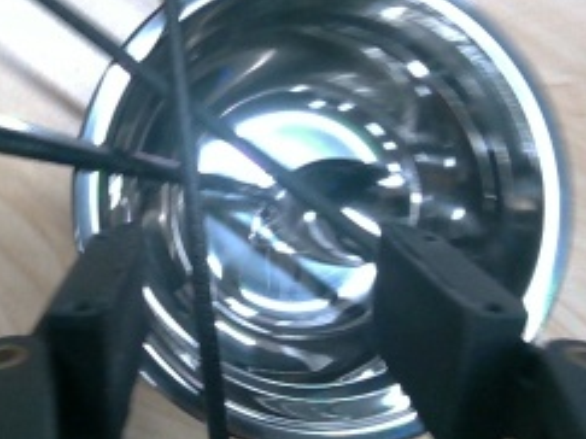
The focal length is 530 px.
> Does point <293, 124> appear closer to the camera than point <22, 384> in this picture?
No
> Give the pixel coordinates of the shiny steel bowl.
<478, 126>
